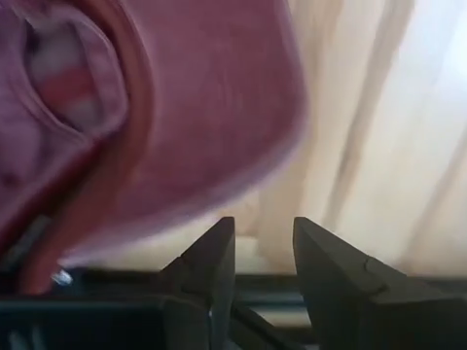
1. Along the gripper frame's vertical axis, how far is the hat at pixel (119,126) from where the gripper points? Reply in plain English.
For the arm to point straight at the hat at pixel (119,126), its up/down shift in the gripper's own frame is 1 inch up.
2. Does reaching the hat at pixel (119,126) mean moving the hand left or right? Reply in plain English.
From the hand's current position, the hat at pixel (119,126) is to the left.
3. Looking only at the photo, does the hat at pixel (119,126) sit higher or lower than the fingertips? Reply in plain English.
The hat at pixel (119,126) is higher in the photo.
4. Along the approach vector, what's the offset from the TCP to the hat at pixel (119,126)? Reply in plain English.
The fingertips would draw even with the hat at pixel (119,126) after a forward move of 2 inches.
